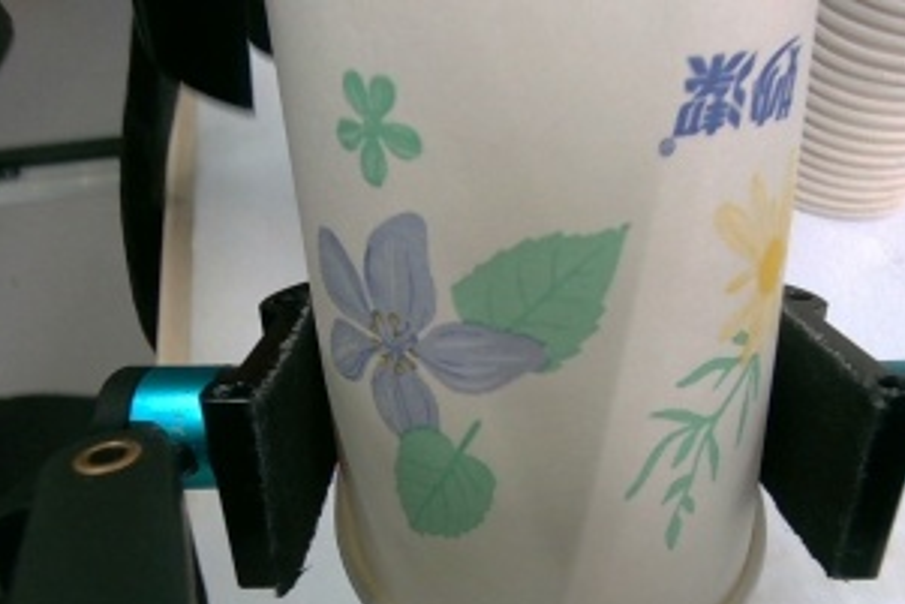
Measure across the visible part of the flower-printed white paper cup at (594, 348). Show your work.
Real size: about 5.6 cm
Endpoints: (323, 348), (774, 348)
Size in the image = 774 - 323 = 451 px
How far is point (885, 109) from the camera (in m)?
0.23
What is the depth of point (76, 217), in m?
1.27
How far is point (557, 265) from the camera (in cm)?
6.5
